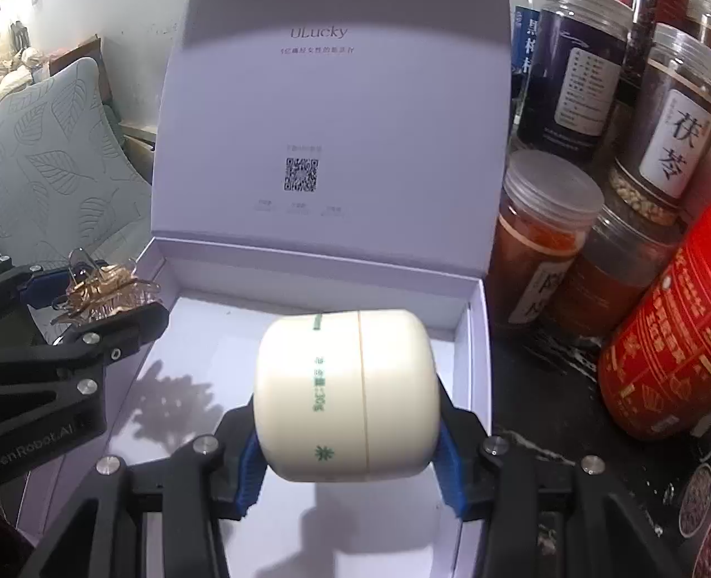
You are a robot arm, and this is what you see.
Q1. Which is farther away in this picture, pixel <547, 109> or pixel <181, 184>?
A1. pixel <181, 184>

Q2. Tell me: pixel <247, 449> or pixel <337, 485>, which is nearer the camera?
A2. pixel <247, 449>

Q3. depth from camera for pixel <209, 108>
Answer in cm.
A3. 17.9

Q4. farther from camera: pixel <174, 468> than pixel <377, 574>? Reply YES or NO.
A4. NO

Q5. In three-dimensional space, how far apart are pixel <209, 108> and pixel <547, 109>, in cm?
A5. 20.8

